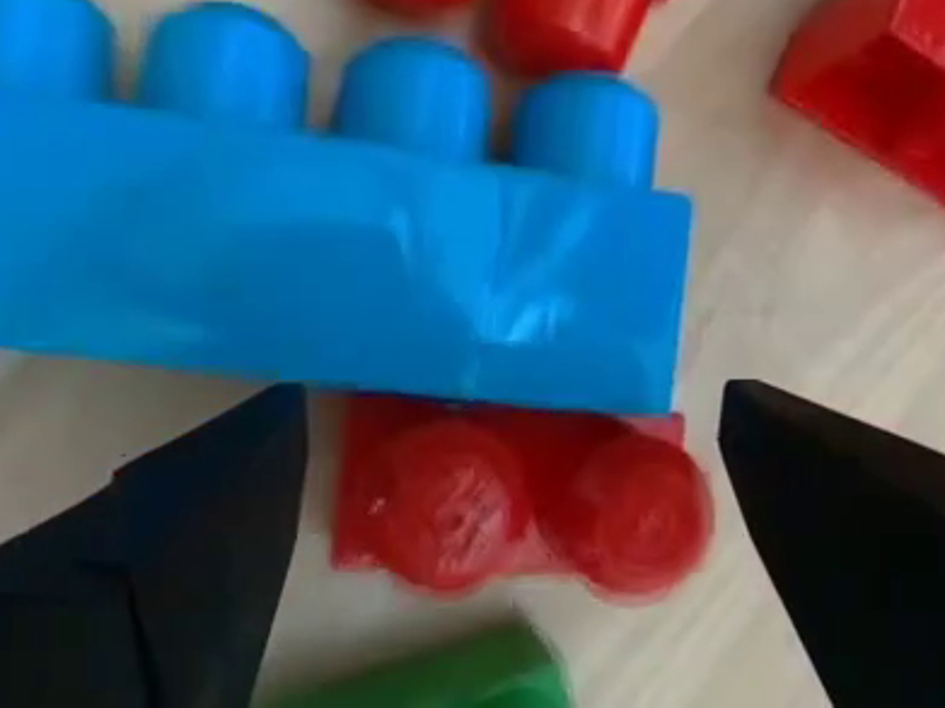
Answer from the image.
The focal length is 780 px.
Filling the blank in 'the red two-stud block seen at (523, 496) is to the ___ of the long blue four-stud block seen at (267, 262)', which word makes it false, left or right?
Left.
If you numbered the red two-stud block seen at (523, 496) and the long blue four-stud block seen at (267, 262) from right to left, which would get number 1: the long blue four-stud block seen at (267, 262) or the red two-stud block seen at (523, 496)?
The red two-stud block.
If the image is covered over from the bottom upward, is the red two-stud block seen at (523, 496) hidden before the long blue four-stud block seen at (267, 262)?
Yes.
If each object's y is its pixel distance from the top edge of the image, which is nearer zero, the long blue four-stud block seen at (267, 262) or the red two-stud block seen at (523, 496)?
The long blue four-stud block.
